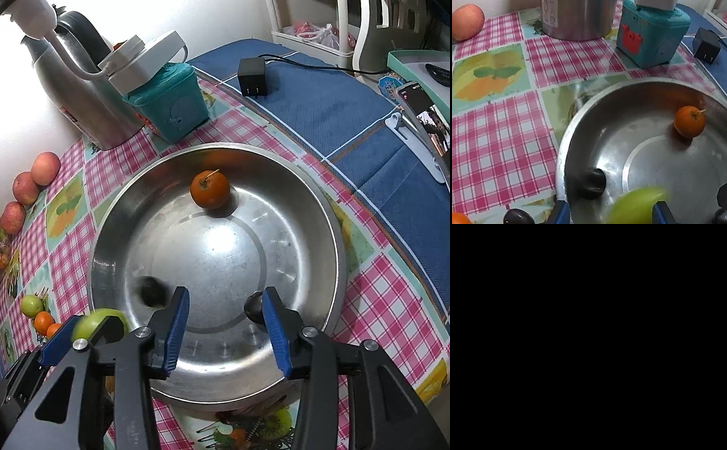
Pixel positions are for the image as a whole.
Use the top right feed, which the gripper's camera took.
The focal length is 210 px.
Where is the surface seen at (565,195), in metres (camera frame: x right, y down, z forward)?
(-0.019, 0.062, 0.147)

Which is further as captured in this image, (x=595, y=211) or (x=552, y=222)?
(x=595, y=211)

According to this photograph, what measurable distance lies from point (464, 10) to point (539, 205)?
0.34m

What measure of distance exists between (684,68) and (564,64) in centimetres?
18.7

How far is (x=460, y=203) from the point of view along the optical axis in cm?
16.3

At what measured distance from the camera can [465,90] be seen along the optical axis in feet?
0.81

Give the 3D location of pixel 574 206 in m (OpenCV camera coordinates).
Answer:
(-0.012, 0.072, 0.148)

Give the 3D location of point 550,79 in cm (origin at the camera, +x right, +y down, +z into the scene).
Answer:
(-5.0, -4.3, 26.5)

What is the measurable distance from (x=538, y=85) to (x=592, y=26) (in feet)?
0.44

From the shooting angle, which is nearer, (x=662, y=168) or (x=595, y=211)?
(x=595, y=211)

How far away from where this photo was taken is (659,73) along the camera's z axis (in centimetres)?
29.4

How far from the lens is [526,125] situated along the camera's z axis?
221mm

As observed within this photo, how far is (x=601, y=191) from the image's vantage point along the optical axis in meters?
0.17

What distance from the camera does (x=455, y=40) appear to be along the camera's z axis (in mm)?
319

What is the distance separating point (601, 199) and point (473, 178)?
0.425ft

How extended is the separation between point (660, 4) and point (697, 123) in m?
0.15

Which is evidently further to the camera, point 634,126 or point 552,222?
point 634,126

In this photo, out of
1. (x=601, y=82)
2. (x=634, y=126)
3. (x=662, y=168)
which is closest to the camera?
(x=662, y=168)

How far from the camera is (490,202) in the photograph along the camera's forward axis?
0.549 ft

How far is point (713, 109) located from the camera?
227 mm

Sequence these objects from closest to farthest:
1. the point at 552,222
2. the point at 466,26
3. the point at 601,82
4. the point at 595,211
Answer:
1. the point at 552,222
2. the point at 595,211
3. the point at 601,82
4. the point at 466,26

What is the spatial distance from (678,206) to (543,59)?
0.25 meters

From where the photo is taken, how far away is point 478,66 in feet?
0.91
